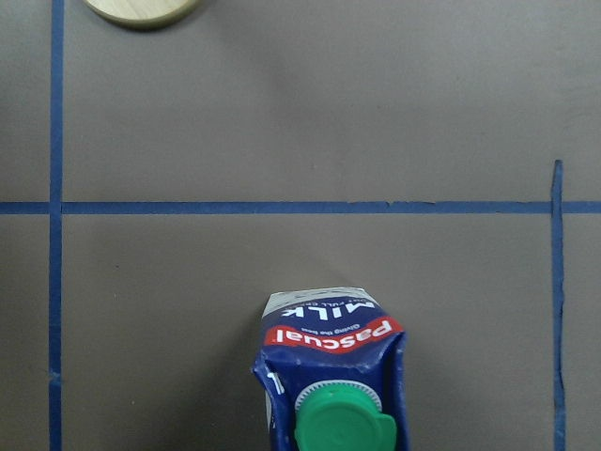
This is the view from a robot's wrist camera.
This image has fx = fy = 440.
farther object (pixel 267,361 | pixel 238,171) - pixel 238,171
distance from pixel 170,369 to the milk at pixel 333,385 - 0.225 metres
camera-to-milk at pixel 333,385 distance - 0.164 metres
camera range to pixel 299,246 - 0.351 metres
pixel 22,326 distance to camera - 0.348 metres
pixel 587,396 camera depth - 0.351 metres
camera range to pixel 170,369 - 0.348 metres
